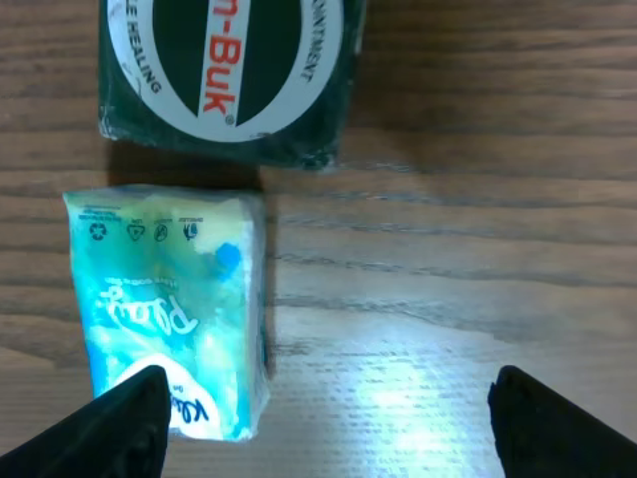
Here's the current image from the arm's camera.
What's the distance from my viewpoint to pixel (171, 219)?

11.2 centimeters

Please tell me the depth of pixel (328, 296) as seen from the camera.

14.8 centimeters

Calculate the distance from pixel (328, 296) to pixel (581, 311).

8.7 centimeters

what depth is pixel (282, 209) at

14.0 centimeters

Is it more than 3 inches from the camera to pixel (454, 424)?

Yep

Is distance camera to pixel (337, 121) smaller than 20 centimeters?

Yep

